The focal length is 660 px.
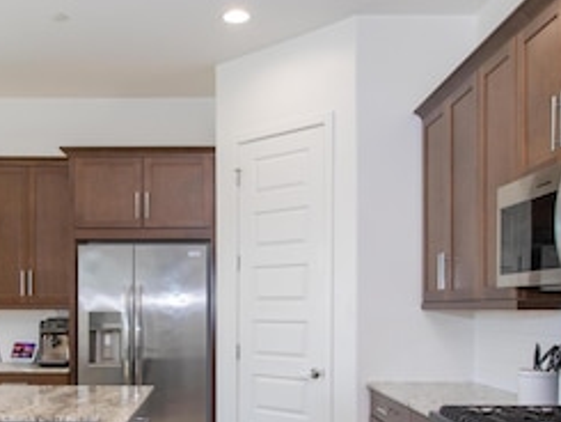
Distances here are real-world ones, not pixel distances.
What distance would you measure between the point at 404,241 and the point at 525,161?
1360 millimetres

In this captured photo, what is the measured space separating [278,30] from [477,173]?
1761mm

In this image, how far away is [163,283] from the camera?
179 inches

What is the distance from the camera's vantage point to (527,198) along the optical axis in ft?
8.26

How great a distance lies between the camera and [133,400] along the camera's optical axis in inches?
111

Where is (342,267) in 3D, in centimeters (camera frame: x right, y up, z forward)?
(36, -35, 394)

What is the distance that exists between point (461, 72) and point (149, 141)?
2.96 m

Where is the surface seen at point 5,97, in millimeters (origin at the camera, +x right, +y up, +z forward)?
(-2325, 934, 5535)

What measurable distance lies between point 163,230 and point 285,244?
0.99m

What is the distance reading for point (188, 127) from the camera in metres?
5.61

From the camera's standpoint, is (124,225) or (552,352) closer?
(552,352)

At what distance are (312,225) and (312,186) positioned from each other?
24cm

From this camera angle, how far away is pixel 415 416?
285 centimetres

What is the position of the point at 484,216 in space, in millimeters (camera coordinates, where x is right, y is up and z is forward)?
(894, -44, 3034)

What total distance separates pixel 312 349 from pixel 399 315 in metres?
0.56

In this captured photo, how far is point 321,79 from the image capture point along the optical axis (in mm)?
4245

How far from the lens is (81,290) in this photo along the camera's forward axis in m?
4.55

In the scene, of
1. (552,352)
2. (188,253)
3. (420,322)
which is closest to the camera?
(552,352)

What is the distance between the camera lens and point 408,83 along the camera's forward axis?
412 cm

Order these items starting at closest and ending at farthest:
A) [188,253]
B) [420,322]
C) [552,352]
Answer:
1. [552,352]
2. [420,322]
3. [188,253]

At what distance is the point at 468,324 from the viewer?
395cm

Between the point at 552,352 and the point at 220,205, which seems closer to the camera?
the point at 552,352
